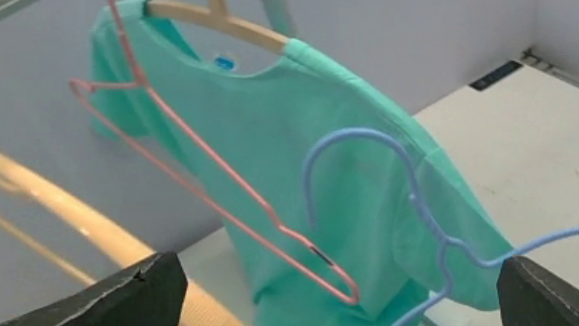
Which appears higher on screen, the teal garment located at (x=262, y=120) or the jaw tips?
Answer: The teal garment located at (x=262, y=120) is higher in the picture.
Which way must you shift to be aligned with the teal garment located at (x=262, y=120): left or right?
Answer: That's left.
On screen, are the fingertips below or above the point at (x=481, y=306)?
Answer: The fingertips appear above the point at (x=481, y=306) in the camera image.
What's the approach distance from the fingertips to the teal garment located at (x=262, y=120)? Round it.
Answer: 30 centimeters in the pointing direction.
